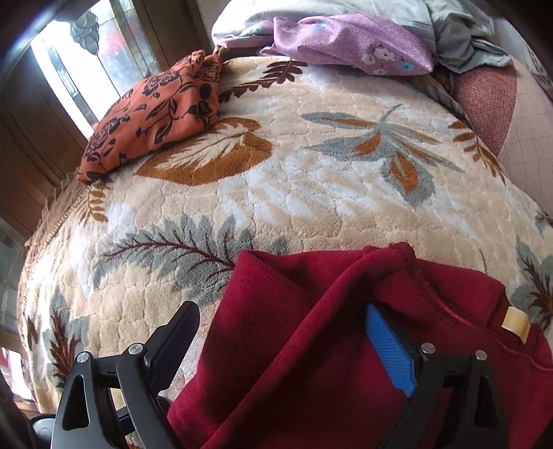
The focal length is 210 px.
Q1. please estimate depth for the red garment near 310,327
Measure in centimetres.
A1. 9.1cm

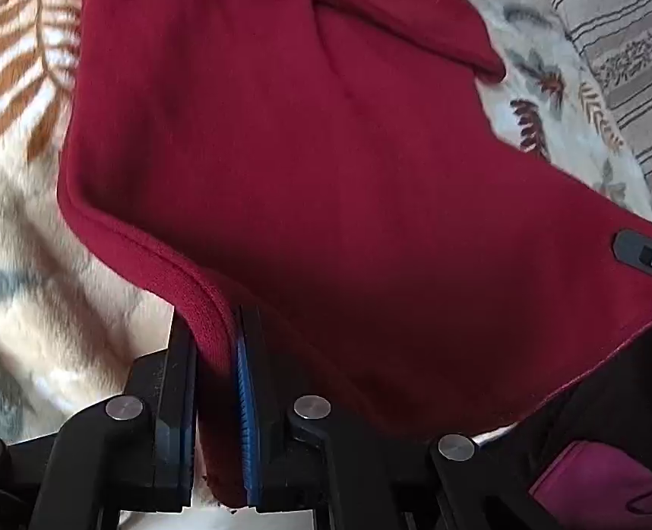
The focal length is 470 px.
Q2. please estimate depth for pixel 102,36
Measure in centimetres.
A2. 19.1cm

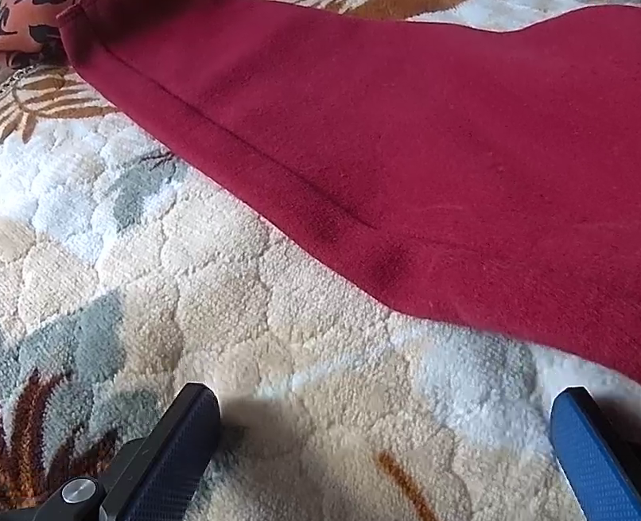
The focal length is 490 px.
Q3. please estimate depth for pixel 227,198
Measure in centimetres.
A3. 16.5cm

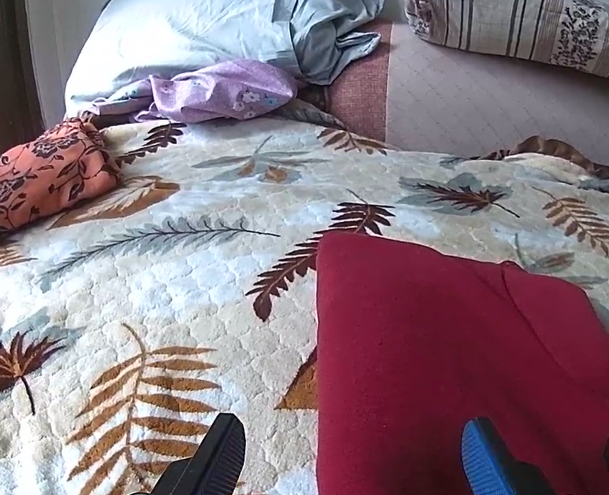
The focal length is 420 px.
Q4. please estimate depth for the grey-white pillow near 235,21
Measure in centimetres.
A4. 67.3cm

